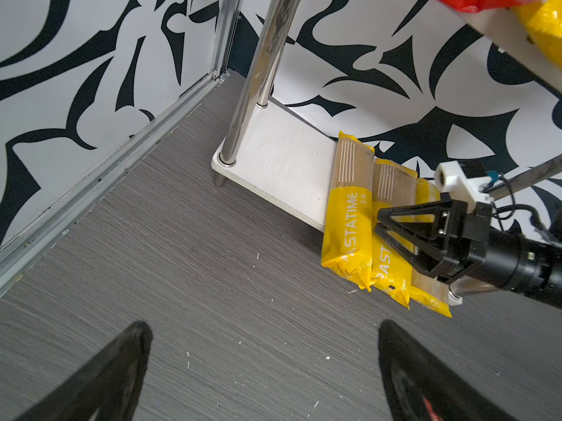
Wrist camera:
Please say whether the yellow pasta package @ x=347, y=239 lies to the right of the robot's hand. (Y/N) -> Y
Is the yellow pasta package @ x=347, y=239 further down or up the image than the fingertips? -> up
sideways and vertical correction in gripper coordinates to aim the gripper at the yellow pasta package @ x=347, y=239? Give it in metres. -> right 0.128 m and down 0.107 m
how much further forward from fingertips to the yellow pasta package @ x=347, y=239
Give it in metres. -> ~0.218 m
